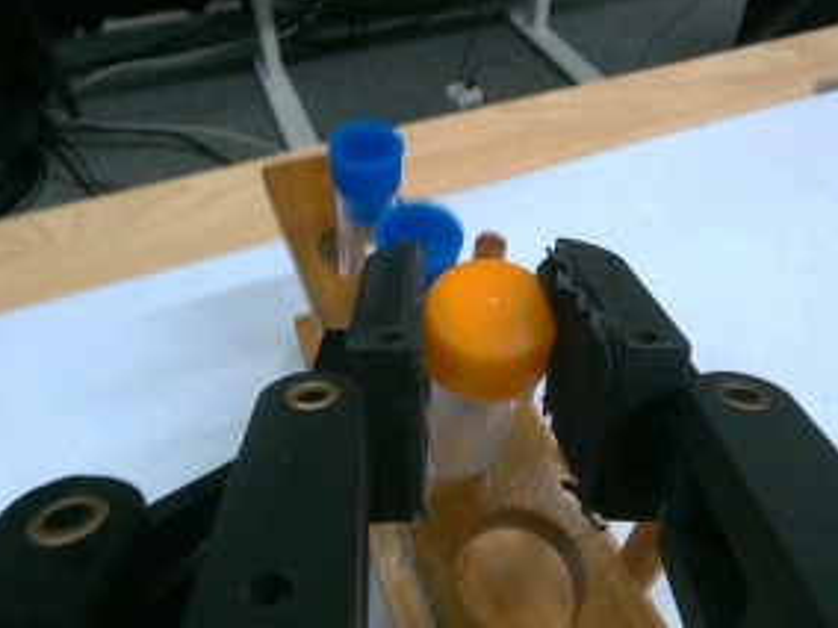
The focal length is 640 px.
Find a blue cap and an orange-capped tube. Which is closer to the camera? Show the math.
Blue cap: at (364, 142), depth: about 14.2 cm
Orange-capped tube: at (485, 311), depth: about 9.1 cm
Comparison: 9.1 < 14.2
Closer: orange-capped tube
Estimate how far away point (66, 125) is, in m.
1.516
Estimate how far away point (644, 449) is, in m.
0.076
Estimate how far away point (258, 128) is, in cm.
149.9
